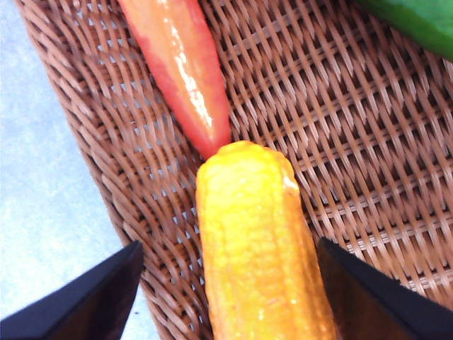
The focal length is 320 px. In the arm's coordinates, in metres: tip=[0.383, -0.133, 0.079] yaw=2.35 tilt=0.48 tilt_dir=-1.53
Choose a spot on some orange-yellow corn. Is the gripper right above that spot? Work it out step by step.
Orange-yellow corn: at (258, 256)
Going straight down, the gripper lands at: (234, 247)
Offset right in the image ≈ 0.012 m
Offset up in the image ≈ -0.001 m
Image right, in the arm's axes = (cos(yaw), sin(yaw)) = (cos(2.35), sin(2.35)) = (-0.703, 0.711)
Image up, in the arm's axes = (-sin(yaw), cos(yaw)) = (-0.711, -0.703)
Move = offset right × image right + offset up × image up = 0.012 × (-0.703, 0.711) + (-0.001) × (-0.711, -0.703) = (-0.008, 0.009) m
Goal = tip + move = (0.383, -0.133) + (-0.008, 0.009) = (0.375, -0.124) m
Distance to move = √((-0.008)² + 0.009²) = 0.012 m
Lined up (within 0.02 m)? 0.012 < 0.02, so yes
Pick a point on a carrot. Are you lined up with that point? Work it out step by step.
Carrot: at (185, 71)
Going straight down, the gripper lands at: (234, 247)
Offset right in the image ≈ -0.024 m
Offset up in the image ≈ 0.071 m
Image right, in the arm's axes = (cos(yaw), sin(yaw)) = (cos(2.35), sin(2.35)) = (-0.703, 0.711)
Image up, in the arm's axes = (-sin(yaw), cos(yaw)) = (-0.711, -0.703)
Move = offset right × image right + offset up × image up = -0.024 × (-0.703, 0.711) + 0.071 × (-0.711, -0.703) = (-0.034, -0.067) m
Goal = tip + move = (0.383, -0.133) + (-0.034, -0.067) = (0.349, -0.200) m
Distance to move = √((-0.034)² + (-0.067)²) = 0.075 m
Lined up (within 0.02 m)? 0.075 ≥ 0.02, so no
